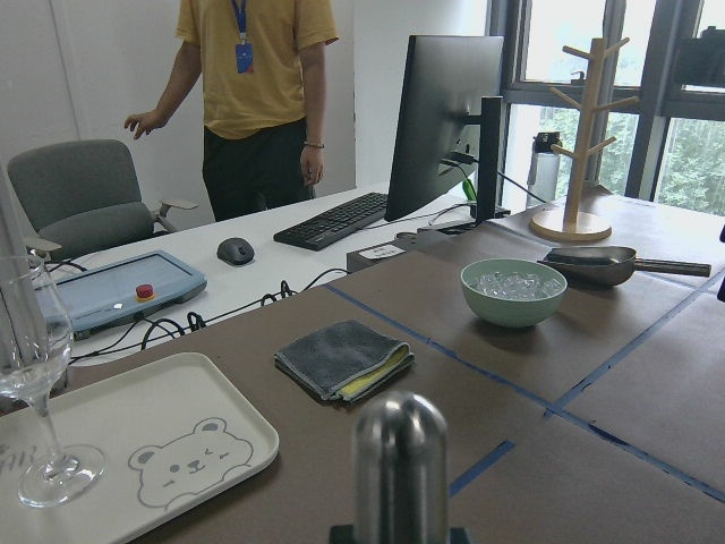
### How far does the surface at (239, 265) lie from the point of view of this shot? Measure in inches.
Close to 44.9 in.

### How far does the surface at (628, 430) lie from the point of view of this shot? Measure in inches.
Close to 19.9 in.

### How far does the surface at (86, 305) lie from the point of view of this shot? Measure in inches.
Close to 36.8 in.

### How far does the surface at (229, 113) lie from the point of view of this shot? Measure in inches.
Close to 61.2 in.

